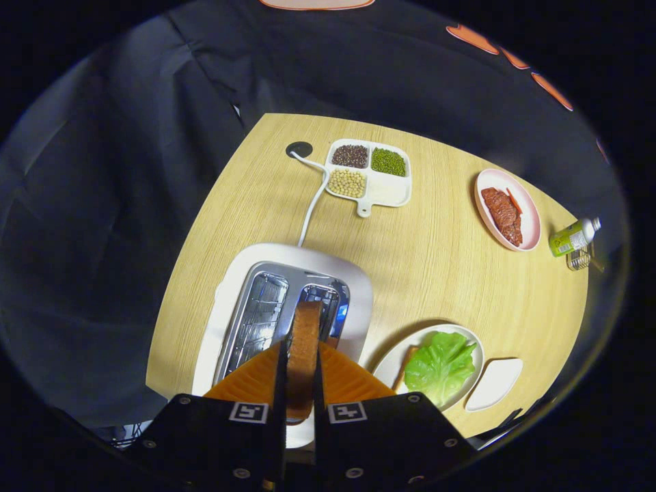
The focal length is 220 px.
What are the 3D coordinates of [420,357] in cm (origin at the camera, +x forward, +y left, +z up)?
(26.2, -13.7, -17.6)

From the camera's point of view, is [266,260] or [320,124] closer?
[266,260]

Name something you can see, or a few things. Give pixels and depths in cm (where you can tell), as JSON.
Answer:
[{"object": "wooden table", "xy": [425, 260], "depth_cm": 34.2}, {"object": "round white plate", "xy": [476, 351], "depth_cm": 26.1}, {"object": "green bottle", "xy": [572, 237]}, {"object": "small empty white tray", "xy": [495, 383]}, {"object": "white toaster", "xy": [357, 283], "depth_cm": 16.7}, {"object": "leafy greens", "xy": [440, 365], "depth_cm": 25.1}]

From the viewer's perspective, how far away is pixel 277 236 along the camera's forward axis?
35.9cm

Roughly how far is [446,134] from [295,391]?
67.2 centimetres

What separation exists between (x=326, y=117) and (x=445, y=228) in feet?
1.322

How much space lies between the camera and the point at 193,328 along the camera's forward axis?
11.92 inches

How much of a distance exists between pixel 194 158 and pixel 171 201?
19.3 centimetres

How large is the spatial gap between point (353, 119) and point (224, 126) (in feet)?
1.459

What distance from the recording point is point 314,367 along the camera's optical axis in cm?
10.0

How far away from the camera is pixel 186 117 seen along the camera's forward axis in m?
0.496

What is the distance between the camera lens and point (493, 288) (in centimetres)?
32.1

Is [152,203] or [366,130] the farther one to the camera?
[152,203]

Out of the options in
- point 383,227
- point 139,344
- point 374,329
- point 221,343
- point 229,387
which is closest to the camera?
point 229,387

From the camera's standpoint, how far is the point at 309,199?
38.3cm

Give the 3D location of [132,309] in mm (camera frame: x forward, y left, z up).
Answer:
(515, 655, -245)

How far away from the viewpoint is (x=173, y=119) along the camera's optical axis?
1.531ft

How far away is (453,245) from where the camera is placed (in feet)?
1.151
